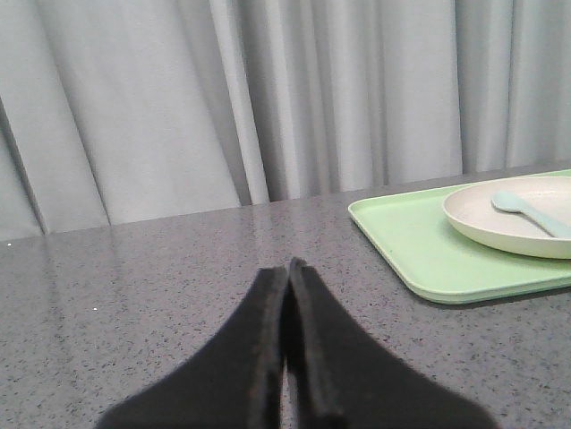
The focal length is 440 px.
Which is more close to camera, the surface at (189,124) or the surface at (251,344)?
The surface at (251,344).

In this image, which is closer: the surface at (498,184) or the surface at (74,142)?
The surface at (498,184).

Not the pixel distance, the real one: how far is the surface at (515,95) from the surface at (108,32)?
59.0 cm.

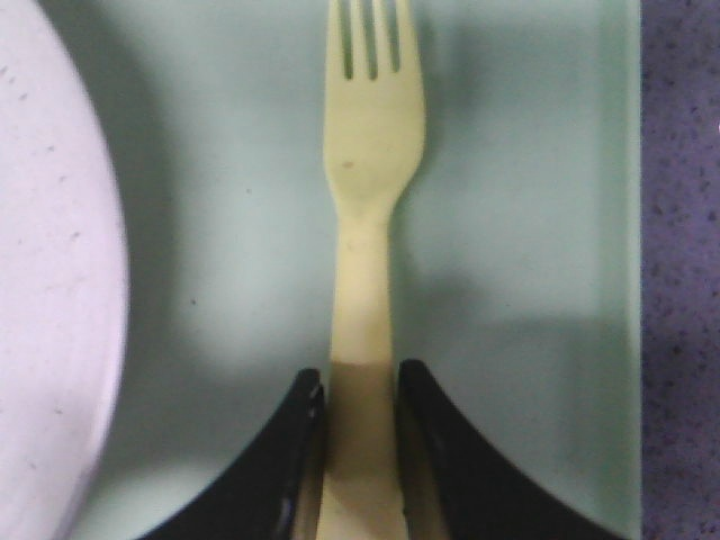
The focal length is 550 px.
Which is more close to camera, the surface at (383,374) or the surface at (215,458)?
The surface at (383,374).

Not the pixel distance, the real one: how far is the surface at (413,347) from the surface at (208,284)?
5.2 cm.

